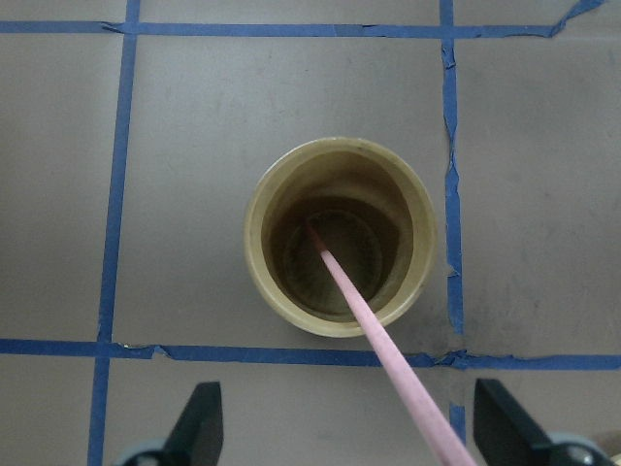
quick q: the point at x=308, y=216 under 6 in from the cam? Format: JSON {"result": false}
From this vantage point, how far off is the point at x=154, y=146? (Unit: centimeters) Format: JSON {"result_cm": 33.0}
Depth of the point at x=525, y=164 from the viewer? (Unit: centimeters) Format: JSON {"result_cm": 32.0}
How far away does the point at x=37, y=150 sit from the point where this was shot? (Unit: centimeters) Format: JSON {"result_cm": 33.2}
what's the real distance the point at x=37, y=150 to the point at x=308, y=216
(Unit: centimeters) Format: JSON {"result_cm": 20.9}
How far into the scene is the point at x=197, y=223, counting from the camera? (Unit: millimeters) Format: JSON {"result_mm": 320}
